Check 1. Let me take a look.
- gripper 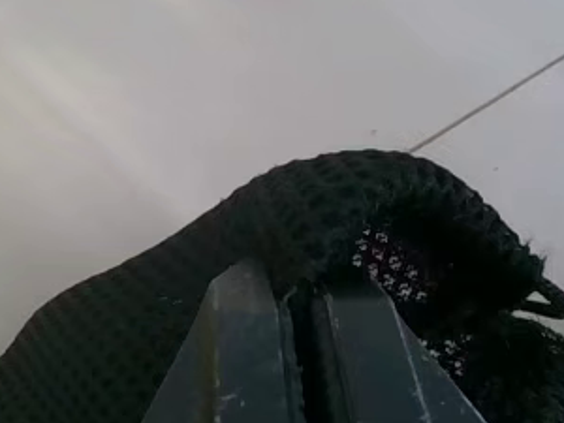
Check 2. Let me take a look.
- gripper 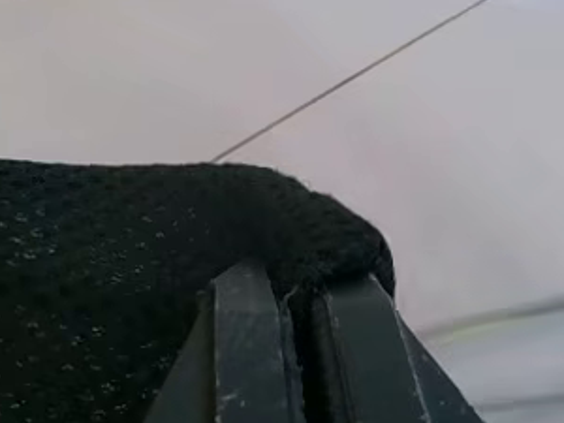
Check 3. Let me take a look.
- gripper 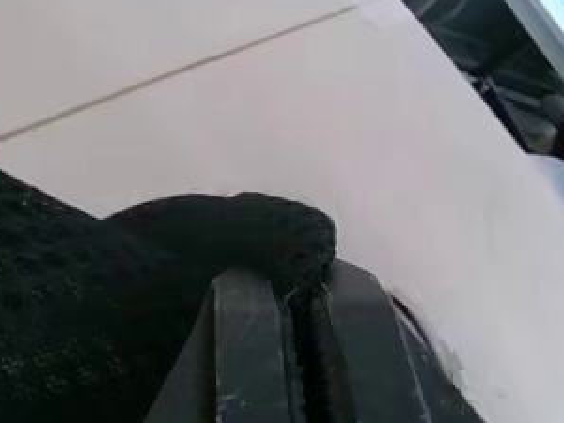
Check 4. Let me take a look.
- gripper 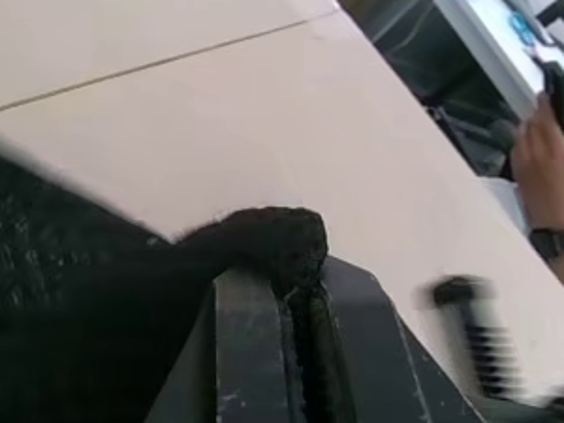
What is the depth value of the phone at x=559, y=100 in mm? The phone at x=559, y=100 appears at a camera distance of 923 millimeters.
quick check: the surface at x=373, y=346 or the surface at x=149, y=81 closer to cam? Of the surface at x=149, y=81 and the surface at x=373, y=346, the one nearer the lens is the surface at x=373, y=346.
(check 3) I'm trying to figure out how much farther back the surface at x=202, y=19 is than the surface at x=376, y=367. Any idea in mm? The surface at x=202, y=19 is farther from the camera than the surface at x=376, y=367 by 317 millimeters.
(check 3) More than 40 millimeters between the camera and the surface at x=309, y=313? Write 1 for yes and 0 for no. 1
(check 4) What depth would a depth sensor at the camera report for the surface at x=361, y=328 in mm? Measured from the camera, the surface at x=361, y=328 is 76 millimeters away.
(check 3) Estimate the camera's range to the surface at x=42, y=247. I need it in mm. From where the picture was taken, the surface at x=42, y=247 is about 101 millimeters away.
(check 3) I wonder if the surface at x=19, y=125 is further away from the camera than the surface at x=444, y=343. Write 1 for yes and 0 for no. 0
